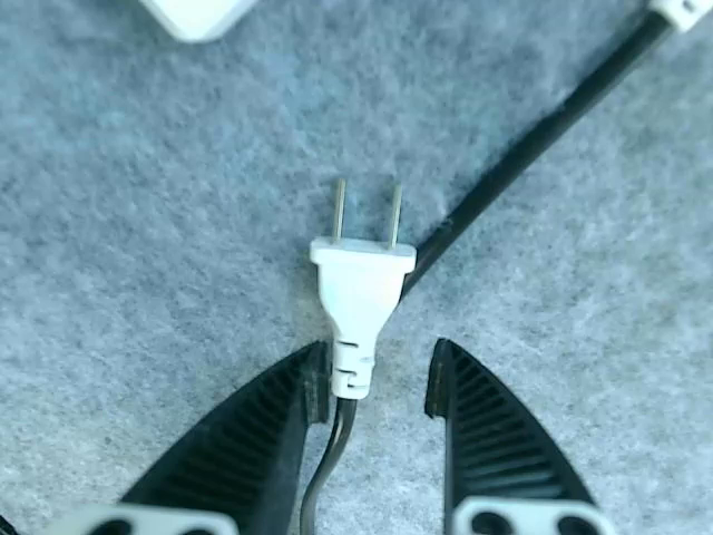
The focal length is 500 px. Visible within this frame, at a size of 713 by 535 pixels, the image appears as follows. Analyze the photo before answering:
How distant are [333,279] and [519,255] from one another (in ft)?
0.155

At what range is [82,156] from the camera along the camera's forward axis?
115 millimetres

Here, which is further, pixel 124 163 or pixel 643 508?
pixel 643 508

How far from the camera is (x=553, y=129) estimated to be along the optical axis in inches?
4.34

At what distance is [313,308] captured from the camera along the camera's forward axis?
131 millimetres

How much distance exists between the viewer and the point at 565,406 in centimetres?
14.5

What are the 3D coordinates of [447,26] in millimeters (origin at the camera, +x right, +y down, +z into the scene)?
(16, -49, 102)

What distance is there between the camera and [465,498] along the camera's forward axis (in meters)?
0.080

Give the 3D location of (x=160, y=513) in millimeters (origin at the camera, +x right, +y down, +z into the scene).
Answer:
(-30, 36, 74)

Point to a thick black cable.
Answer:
(535, 144)

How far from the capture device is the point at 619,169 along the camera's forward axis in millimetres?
114

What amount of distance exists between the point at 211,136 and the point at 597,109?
8.5cm

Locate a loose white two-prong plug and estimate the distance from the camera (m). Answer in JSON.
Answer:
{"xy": [363, 279], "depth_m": 0.112}

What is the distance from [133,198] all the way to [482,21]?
0.087 m

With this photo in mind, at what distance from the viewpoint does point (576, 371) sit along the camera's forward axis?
0.456ft

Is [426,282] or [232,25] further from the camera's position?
[426,282]

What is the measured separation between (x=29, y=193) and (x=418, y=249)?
93 mm

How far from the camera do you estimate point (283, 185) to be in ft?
0.384

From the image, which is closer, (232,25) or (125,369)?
(232,25)
